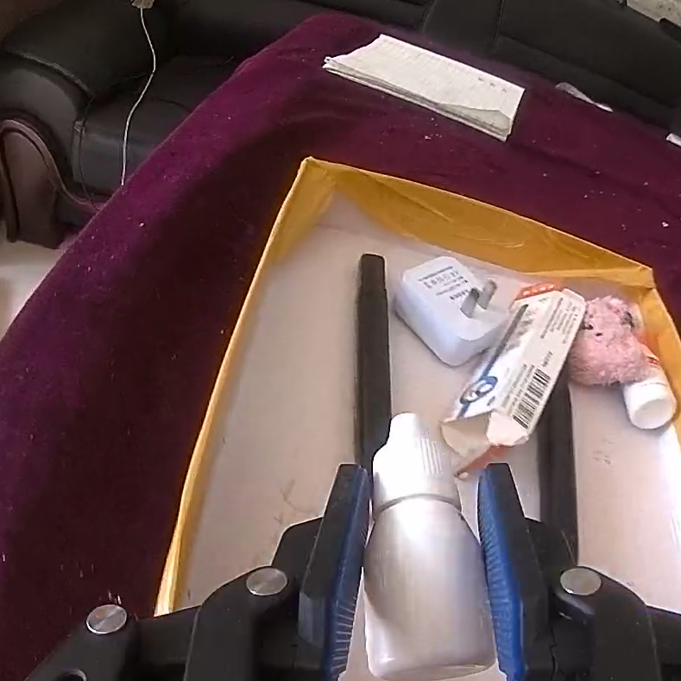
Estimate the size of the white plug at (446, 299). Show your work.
Physical size ≈ 5.3 cm
Endpoints: (414, 266), (489, 345)
Size in pixels = √((489 - 414)² + (345 - 266)²) = 109 px
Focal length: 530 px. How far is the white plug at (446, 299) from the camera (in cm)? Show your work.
Distance = focal length × physical size / size in pixels = 530 × 5.3 / 109 = 25.8 cm
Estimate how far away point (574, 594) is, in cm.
7.1
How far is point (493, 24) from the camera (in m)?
1.242
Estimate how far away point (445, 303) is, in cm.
25.1
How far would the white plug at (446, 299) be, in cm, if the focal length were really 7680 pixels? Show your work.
Distance = focal length × physical size / size in pixels = 7680 × 5.3 / 109 = 373.4 cm
